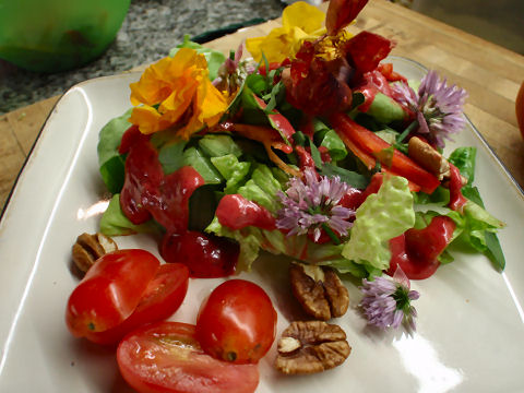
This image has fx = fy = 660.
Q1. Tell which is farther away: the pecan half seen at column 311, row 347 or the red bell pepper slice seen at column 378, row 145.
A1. red bell pepper slice

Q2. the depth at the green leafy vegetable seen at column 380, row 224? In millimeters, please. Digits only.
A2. 242

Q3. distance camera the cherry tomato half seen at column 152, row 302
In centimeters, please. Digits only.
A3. 22.9

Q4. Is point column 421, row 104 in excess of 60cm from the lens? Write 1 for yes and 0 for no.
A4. 0

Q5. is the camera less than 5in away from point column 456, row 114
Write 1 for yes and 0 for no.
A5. 0

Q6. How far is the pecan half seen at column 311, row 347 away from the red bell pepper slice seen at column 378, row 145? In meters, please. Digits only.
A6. 0.089

